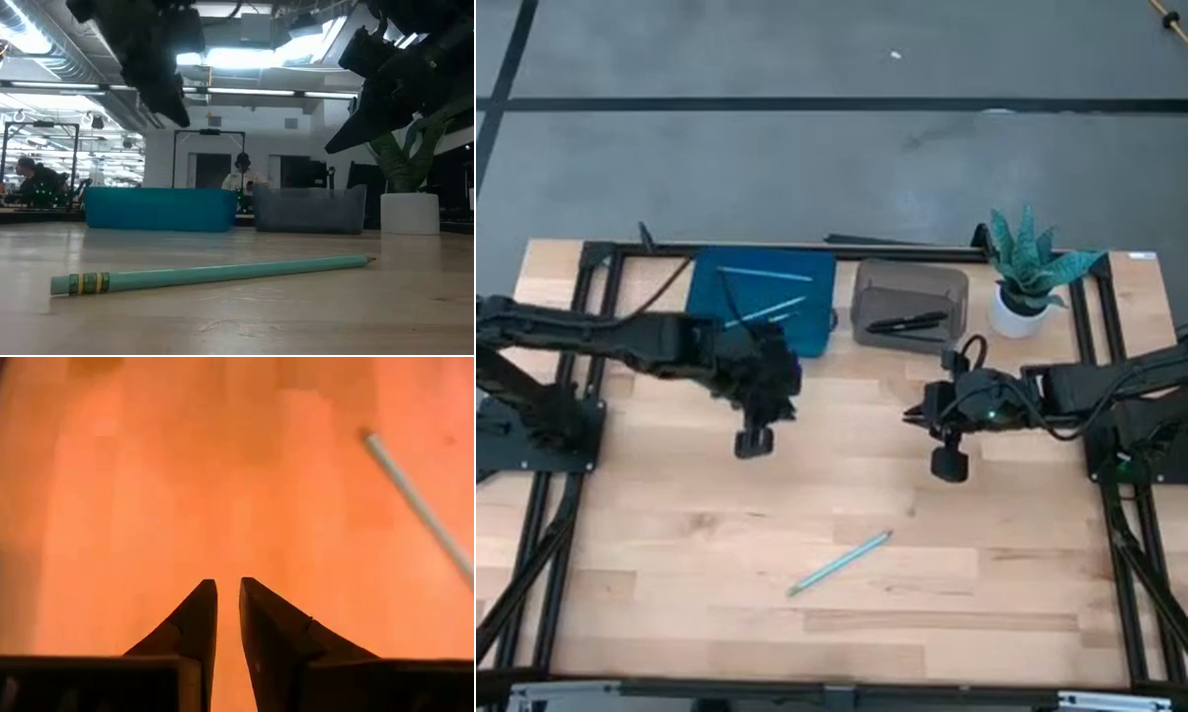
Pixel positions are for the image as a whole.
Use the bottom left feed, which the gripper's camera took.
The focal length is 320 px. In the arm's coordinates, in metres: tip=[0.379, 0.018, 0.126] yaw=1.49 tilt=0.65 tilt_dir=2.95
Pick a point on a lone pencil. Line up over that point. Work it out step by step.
Lone pencil: pixel (428, 519)
Going straight down, the gripper lands at: (192, 615)
Offset right in the image ≈ 0.199 m
Offset up in the image ≈ 0.077 m
Image right, in the arm's axes = (cos(yaw), sin(yaw)) = (cos(1.49), sin(1.49)) = (0.081, 0.997)
Image up, in the arm's axes = (-sin(yaw), cos(yaw)) = (-0.997, 0.081)
Move = offset right × image right + offset up × image up = 0.199 × (0.081, 0.997) + 0.077 × (-0.997, 0.081) = (-0.061, 0.205) m
Target = tip + move = (0.379, 0.018) + (-0.061, 0.205) = (0.318, 0.223) m
Length of the move = √((-0.061)² + 0.205²) = 0.214 m
Lined up already (within 0.02 m)? 0.214 ≥ 0.02, so no
